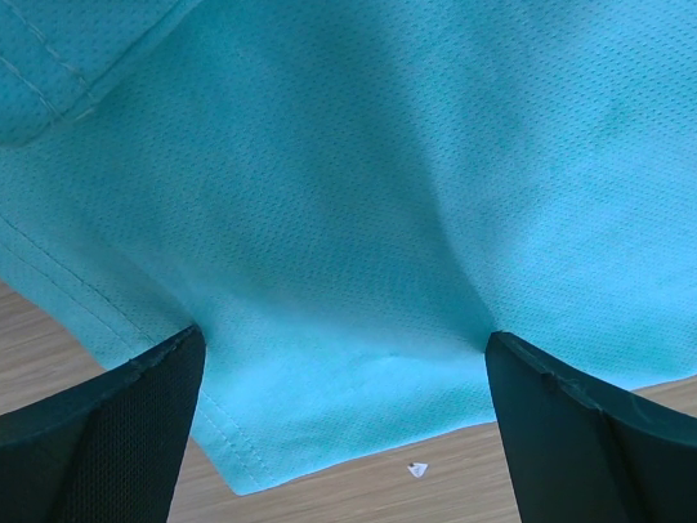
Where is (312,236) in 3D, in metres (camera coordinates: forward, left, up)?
(0.130, 0.009, 0.006)

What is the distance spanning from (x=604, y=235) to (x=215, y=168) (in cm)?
10.5

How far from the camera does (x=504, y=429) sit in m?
0.131

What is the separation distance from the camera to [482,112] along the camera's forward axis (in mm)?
112

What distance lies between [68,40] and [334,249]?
72 millimetres

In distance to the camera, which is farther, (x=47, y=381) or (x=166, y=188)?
(x=47, y=381)

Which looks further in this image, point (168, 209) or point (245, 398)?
point (245, 398)

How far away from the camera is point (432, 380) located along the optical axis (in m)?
0.179

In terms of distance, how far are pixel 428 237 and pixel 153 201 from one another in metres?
0.069

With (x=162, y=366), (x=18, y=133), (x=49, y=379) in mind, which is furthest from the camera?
(x=49, y=379)

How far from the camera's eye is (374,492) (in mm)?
253

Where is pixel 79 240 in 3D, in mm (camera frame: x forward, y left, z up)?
(125, 66, 5)

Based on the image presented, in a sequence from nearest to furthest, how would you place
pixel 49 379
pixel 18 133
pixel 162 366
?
pixel 18 133
pixel 162 366
pixel 49 379

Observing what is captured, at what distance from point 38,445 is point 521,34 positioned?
0.110 m

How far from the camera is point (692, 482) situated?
0.059 meters

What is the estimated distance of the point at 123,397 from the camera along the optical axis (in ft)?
0.313

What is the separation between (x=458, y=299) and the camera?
0.151 meters

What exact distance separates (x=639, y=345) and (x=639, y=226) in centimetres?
5.4

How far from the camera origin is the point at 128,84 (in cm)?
10.2

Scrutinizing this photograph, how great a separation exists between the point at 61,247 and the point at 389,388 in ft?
0.370

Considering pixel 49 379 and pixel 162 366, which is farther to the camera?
pixel 49 379

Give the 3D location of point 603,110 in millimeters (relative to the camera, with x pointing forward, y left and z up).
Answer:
(113, -58, 34)

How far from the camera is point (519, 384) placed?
12.0 centimetres
